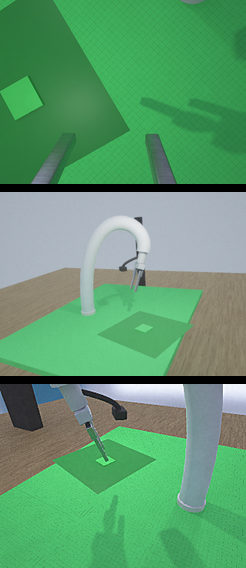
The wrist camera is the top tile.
How far forward must the end effector still travel before its fingertips come level with the tile?
Answer: 151mm
Which direction, left or right, aligns the end effector with the tile?
Answer: left
